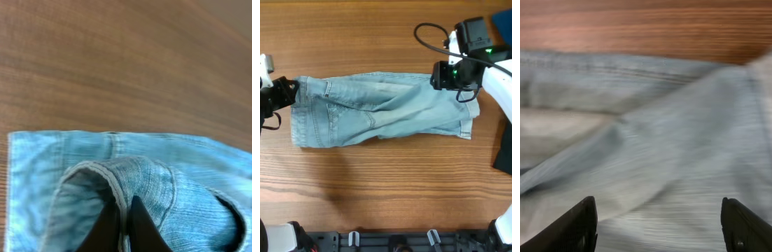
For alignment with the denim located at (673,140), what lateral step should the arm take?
8 mm right
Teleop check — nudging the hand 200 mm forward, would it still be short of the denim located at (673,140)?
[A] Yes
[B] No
B
